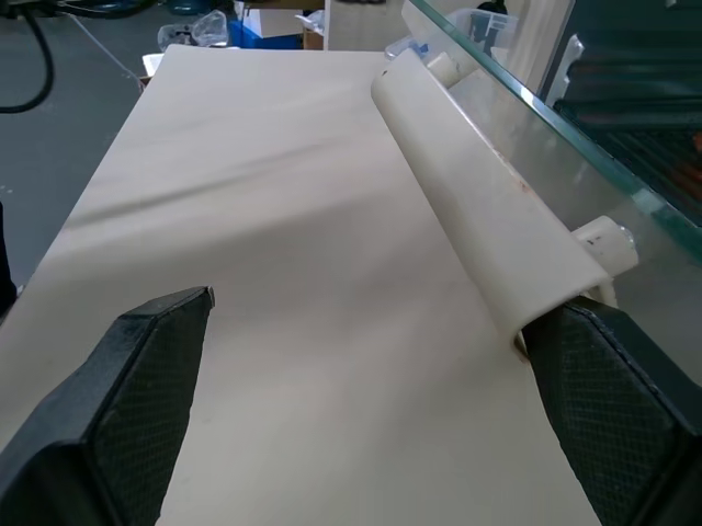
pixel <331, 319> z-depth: 0.217 m
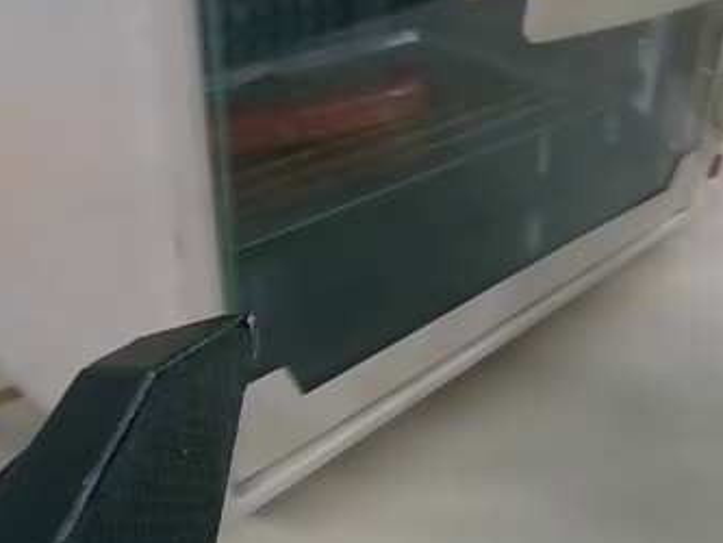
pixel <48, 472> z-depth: 0.068 m
